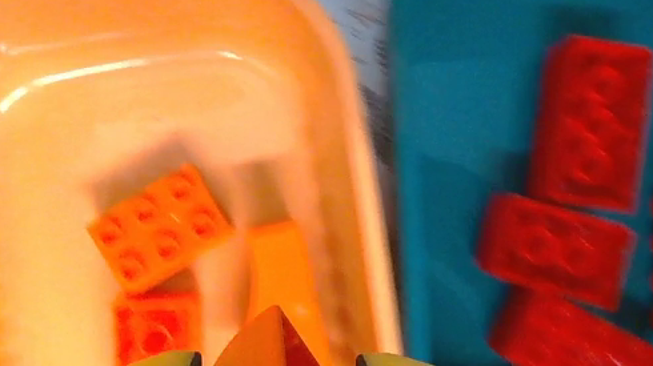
Q1. What distance separates the orange tub from the camera? Measure in cm. A rough figure will do. Reply in plain English.
A1. In this image, the depth of the orange tub is roughly 22cm.

Q2. Estimate depth: the orange lego seen at [156, 230]. Measure in cm. A rough figure will do. Reply in plain English.
A2. Relative to the camera, the orange lego seen at [156, 230] sits at a depth of 20cm.

Q3. Width across the orange lego seen at [156, 230], please. Measure in cm. A rough figure will do. Reply in plain English.
A3. To fit around the orange lego seen at [156, 230], the fingers should spread 3cm.

Q4. how long the orange lego seen at [156, 230] in real life
Measure in cm. A rough figure will do. Reply in plain English.
A4. Based on the photo, the length of the orange lego seen at [156, 230] is estimated at 5cm.

